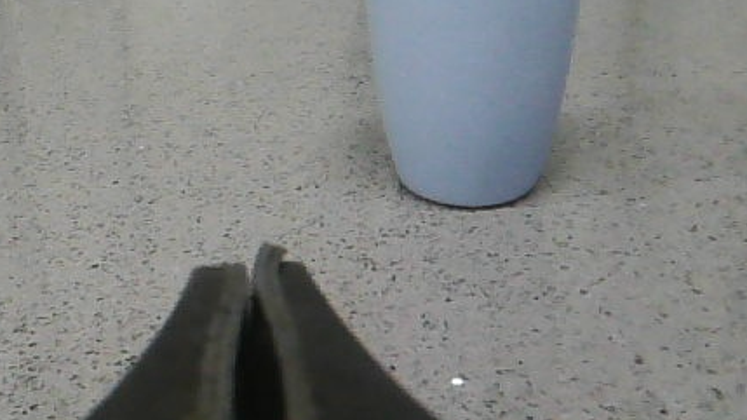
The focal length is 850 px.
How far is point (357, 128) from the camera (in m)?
0.394
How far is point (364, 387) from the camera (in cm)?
8.3
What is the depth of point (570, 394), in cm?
22.3
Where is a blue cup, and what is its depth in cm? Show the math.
Location: (476, 44)
Endpoints: (371, 48), (572, 48)
Apparent size = 572 − 371 = 201 px
Real size ≈ 6.8 cm
Depth = focal length × real size ÷ apparent size = 850 × 6.8 ÷ 201 = 28.8 cm
